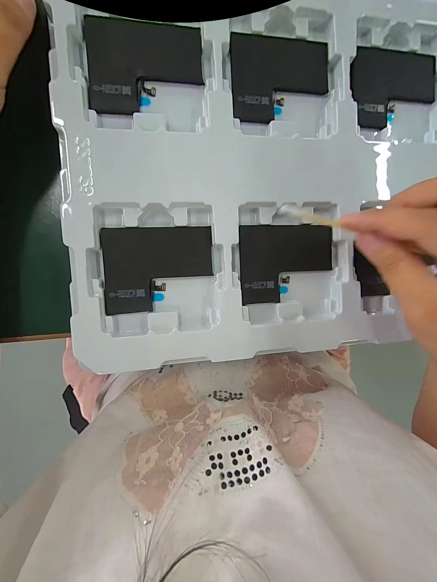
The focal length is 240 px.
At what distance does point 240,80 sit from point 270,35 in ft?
0.139

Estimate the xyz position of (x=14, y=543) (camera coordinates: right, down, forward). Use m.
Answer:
(-0.112, 0.139, 0.134)

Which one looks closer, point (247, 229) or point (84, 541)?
point (84, 541)

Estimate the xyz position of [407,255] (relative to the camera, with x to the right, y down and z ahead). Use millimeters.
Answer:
(112, -21, 144)

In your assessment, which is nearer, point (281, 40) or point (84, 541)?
point (84, 541)

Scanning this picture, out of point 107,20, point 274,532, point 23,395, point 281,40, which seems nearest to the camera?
point 274,532

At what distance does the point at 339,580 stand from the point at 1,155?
0.292 m

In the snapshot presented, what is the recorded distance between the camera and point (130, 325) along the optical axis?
0.180 m

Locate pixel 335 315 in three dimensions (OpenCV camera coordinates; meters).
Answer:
(0.094, 0.020, 0.194)

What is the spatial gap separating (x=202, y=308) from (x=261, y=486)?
4.57 inches

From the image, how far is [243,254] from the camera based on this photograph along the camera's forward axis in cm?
18.8

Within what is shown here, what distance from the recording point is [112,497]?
139 mm

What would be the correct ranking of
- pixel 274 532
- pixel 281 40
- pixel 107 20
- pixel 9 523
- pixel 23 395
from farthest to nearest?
1. pixel 23 395
2. pixel 281 40
3. pixel 107 20
4. pixel 9 523
5. pixel 274 532

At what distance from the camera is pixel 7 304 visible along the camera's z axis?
17.5cm

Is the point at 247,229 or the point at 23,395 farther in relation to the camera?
the point at 23,395

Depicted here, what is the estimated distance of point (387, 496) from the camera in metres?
0.129

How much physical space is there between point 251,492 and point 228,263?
5.56 inches

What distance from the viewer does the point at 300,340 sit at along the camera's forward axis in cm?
19.2

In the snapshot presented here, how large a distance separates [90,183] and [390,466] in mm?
251

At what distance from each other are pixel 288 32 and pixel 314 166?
103 mm

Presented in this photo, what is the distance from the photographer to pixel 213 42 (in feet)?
0.550

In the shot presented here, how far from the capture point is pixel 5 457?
34.1 cm

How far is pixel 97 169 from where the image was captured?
0.514ft
